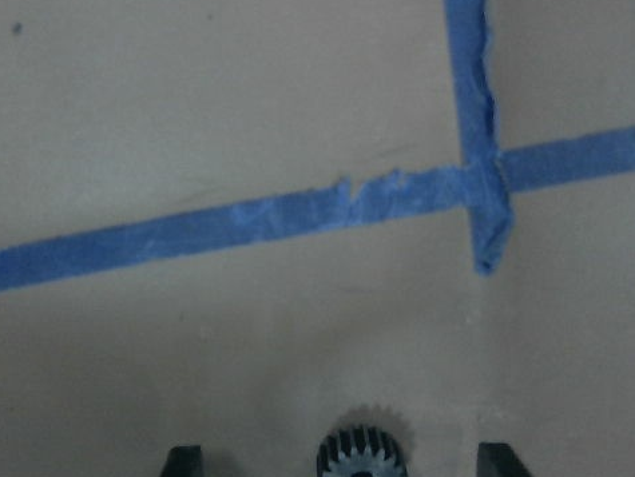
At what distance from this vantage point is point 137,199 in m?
0.14

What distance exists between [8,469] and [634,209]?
0.538 ft

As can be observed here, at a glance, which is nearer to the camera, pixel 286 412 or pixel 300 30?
pixel 300 30

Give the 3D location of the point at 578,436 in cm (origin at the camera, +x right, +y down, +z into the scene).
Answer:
(6.5, 5.0, 15.7)

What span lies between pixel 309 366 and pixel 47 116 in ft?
0.27

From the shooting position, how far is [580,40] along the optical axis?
5.31 inches

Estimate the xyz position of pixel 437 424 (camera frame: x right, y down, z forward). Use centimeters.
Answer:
(3.0, 4.6, 15.5)

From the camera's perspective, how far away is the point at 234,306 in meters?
0.14

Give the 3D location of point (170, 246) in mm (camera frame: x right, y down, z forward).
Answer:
(-34, 2, 141)

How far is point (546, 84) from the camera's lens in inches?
5.38

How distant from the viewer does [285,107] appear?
0.14m

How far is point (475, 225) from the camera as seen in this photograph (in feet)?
0.47

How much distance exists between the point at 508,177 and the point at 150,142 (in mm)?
80

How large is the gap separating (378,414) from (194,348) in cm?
4.8

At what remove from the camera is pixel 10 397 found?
0.487ft

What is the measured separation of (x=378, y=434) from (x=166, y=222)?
7.2cm

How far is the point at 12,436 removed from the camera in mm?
151

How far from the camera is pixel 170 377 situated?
0.15m
